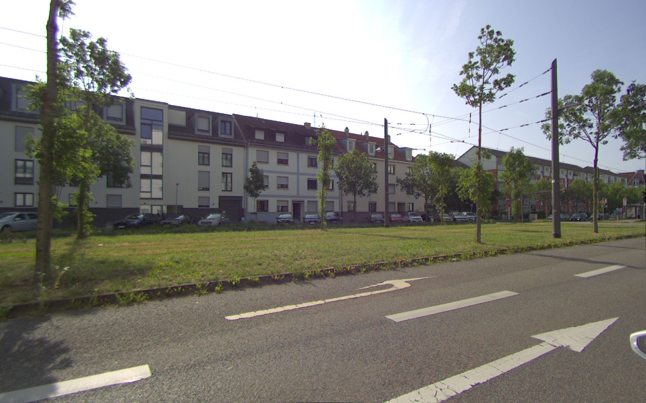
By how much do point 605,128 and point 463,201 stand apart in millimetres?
49605

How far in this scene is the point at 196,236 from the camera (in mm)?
15203

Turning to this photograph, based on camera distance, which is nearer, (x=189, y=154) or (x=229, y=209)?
(x=189, y=154)

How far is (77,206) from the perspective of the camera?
14667 mm

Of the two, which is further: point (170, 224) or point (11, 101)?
point (11, 101)

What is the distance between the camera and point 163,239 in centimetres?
1346

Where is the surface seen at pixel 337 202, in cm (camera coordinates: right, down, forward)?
(177, -29, 4881)

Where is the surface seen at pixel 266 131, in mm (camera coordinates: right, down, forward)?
(-7946, -9406, 44701)

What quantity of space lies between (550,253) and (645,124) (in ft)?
87.9

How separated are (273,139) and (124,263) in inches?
1480

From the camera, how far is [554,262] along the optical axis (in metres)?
9.18

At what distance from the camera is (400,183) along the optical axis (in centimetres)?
4691

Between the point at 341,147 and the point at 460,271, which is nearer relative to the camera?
the point at 460,271

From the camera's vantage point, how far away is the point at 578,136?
68.1ft

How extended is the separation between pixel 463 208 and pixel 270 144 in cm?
4732

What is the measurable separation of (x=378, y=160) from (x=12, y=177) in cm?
4367

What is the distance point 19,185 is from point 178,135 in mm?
14046

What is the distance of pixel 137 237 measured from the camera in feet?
46.1

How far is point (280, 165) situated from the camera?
4352 centimetres

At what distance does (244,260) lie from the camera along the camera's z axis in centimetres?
760

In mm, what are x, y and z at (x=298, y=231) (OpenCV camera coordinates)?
(-1449, 1464, 18077)

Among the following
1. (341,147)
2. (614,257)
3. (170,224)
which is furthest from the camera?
(341,147)

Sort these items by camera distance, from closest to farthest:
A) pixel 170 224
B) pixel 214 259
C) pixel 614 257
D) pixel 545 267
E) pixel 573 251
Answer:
1. pixel 214 259
2. pixel 545 267
3. pixel 614 257
4. pixel 573 251
5. pixel 170 224
